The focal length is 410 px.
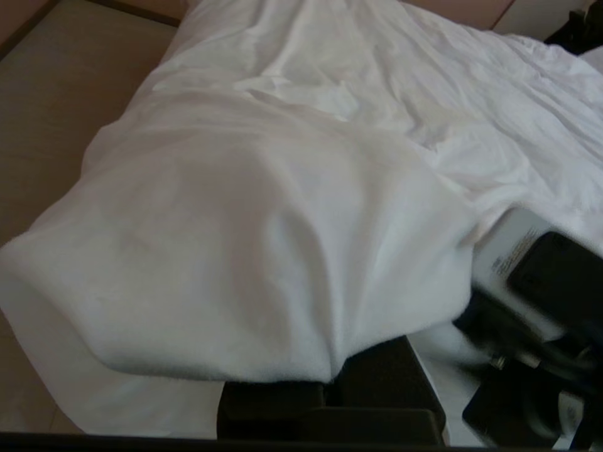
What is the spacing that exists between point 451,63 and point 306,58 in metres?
0.574

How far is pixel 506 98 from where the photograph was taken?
1.132 metres

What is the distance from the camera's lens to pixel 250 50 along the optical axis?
778 mm

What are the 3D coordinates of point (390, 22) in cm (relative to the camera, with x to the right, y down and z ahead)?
(27.2, -63.1, 129.1)

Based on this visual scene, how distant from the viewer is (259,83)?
2.211 ft

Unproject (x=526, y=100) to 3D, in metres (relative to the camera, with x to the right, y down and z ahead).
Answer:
(0.631, -0.353, 1.200)

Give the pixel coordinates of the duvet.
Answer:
(257,238)

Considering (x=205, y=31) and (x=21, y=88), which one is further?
(x=21, y=88)

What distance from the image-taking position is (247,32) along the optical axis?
32.92 inches

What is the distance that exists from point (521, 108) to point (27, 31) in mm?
1894

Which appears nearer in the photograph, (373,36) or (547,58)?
(373,36)

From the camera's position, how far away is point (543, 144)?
1.005 metres

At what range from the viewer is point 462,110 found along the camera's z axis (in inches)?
36.60

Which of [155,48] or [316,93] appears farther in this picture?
[155,48]

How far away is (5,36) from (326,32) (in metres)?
1.330

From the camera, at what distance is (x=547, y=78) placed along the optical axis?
58.96 inches

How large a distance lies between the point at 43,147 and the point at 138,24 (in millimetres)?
1139

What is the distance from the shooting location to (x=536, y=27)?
7.613ft
